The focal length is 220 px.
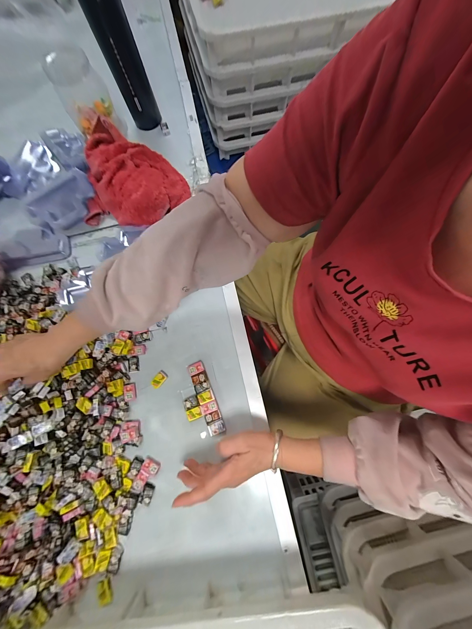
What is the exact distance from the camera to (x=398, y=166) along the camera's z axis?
14.6 cm

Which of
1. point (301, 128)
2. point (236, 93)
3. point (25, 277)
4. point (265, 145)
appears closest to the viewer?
point (301, 128)

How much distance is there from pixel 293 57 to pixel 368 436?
811mm

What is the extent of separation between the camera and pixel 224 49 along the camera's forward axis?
47.6 centimetres

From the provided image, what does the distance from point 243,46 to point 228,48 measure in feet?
0.13

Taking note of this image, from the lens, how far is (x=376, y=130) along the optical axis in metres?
0.14

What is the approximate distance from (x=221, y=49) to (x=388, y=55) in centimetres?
56.2

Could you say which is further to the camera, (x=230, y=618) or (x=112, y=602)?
(x=112, y=602)

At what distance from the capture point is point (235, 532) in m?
0.33

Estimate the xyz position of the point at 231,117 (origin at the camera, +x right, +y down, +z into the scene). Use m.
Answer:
(-0.012, -0.561, 0.627)

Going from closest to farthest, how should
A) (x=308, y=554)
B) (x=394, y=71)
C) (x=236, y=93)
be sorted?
(x=394, y=71) → (x=308, y=554) → (x=236, y=93)

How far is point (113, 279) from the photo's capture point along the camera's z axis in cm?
26.0

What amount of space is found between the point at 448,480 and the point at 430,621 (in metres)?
0.15

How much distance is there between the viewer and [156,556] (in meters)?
0.33

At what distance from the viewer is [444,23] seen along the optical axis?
0.366 ft

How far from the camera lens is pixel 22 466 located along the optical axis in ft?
1.08

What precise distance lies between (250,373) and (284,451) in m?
0.12

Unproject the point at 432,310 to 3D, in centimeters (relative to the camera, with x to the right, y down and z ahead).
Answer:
(16.7, -0.3, 18.7)

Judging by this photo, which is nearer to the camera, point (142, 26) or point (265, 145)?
point (265, 145)

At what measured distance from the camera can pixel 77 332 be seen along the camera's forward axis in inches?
11.45

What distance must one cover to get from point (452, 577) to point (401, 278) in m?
0.38

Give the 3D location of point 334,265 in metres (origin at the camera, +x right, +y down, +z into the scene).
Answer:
(0.106, -0.053, 0.238)

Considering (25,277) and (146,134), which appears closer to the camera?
(25,277)
